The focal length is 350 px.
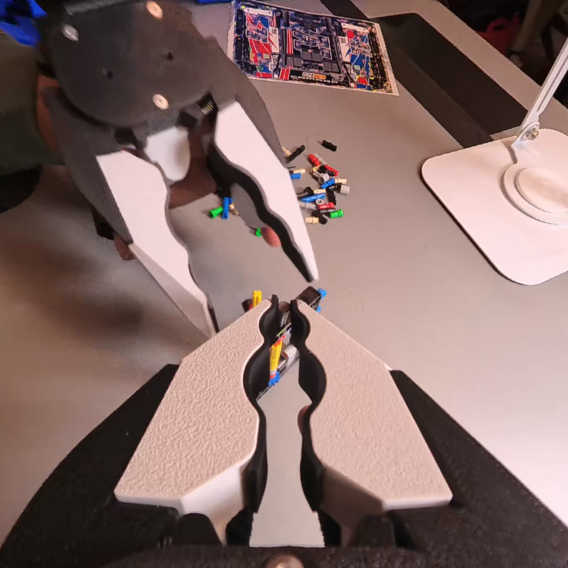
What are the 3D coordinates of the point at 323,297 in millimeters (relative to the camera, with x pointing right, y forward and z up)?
(32, 280, -14)

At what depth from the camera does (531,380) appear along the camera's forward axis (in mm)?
262

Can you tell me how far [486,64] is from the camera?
524 millimetres

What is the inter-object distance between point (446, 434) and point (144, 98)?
187mm

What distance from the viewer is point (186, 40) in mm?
188

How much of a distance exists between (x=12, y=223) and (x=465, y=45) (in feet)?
1.994

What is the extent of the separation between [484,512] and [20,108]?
0.941 feet

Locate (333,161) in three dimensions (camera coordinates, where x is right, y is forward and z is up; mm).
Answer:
(51, 373, 117)

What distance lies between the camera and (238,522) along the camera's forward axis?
18.5cm

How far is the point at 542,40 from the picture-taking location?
2072 mm

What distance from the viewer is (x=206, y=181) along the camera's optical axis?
235mm

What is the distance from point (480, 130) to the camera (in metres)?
0.436

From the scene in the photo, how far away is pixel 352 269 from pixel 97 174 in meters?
0.199

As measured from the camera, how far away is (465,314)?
28.9cm

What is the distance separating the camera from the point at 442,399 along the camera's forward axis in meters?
0.244

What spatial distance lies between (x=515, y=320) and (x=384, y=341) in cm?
12.2

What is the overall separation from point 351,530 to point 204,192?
0.718 feet

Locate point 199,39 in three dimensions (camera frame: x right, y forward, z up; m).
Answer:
(-0.041, 0.191, 0.116)
